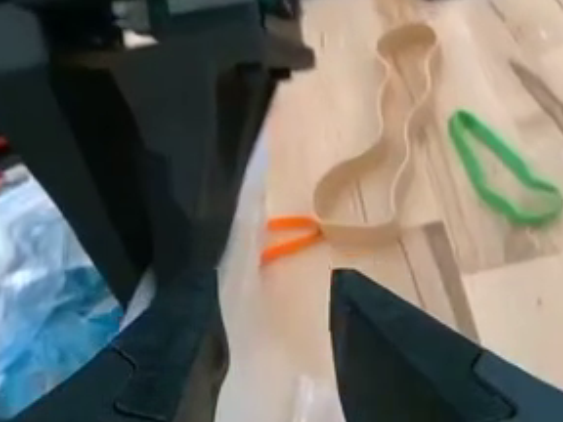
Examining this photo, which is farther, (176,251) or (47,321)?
(47,321)

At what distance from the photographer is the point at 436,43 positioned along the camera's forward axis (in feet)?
1.231

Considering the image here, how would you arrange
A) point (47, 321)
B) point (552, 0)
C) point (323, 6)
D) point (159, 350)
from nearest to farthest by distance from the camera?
point (159, 350) → point (47, 321) → point (552, 0) → point (323, 6)

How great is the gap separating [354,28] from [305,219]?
158mm

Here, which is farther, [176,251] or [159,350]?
[176,251]

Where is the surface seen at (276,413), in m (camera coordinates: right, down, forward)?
(-0.003, 0.085, 0.269)

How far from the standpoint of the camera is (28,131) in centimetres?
13.3

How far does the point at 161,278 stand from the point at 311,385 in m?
0.147

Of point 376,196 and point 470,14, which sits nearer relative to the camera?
point 376,196

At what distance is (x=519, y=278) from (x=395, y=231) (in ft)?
0.190

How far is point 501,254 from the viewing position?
0.282m

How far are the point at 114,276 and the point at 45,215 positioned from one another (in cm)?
21.7

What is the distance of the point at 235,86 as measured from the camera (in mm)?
137

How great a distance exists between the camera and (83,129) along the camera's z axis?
0.443ft

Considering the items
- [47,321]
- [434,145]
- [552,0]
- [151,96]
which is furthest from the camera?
[552,0]

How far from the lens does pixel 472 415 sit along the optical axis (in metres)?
0.063

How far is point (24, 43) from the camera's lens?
12.9 cm

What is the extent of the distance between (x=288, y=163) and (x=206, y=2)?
231 mm

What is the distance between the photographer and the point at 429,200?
31.2cm

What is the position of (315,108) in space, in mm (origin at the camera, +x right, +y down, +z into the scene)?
(20, -61, 379)

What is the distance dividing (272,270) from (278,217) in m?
0.030

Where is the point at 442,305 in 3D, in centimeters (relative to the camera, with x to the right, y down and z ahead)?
(6.7, 4.0, 27.6)

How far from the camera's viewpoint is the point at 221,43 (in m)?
0.118
